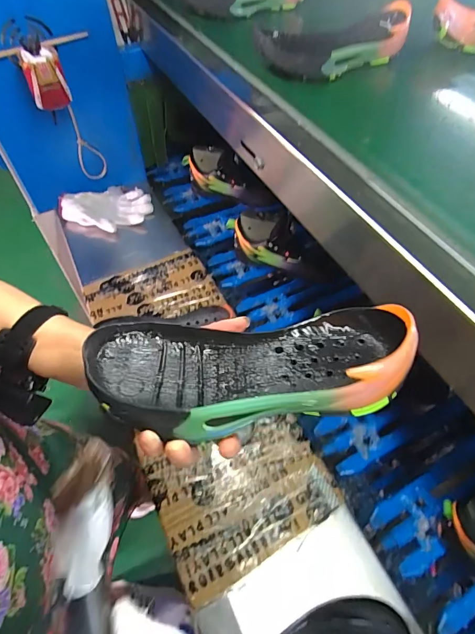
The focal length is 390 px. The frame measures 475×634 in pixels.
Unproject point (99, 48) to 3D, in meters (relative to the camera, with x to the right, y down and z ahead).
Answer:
(-0.289, -0.563, 0.772)

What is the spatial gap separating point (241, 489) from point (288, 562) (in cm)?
37.9

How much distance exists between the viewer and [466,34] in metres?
0.54

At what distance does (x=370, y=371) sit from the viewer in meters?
0.26

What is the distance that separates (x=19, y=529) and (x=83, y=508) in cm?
26.9

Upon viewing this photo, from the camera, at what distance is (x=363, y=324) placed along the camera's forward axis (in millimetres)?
317

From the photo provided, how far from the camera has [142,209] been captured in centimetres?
88.2

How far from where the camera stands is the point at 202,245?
89.9 cm

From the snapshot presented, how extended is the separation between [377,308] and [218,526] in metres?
0.40

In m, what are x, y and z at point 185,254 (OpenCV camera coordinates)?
(-0.111, -0.138, 0.824)

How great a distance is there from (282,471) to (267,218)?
455 mm

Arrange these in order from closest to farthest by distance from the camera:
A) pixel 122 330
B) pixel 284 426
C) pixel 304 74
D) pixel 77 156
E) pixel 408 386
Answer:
pixel 122 330 → pixel 304 74 → pixel 284 426 → pixel 408 386 → pixel 77 156

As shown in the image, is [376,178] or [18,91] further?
[18,91]

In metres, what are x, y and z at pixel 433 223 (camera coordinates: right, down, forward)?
(0.178, -0.085, 0.342)

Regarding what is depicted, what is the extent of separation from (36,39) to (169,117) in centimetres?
33.9

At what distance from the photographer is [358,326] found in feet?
1.05

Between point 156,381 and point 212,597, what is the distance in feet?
1.16

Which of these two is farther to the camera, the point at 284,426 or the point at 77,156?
the point at 77,156

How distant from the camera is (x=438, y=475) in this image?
2.025 feet

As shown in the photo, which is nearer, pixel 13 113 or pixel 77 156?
pixel 13 113

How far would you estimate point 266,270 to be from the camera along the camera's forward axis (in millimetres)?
837

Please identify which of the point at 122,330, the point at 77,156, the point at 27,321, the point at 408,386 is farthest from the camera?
the point at 77,156

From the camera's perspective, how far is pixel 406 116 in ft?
1.81
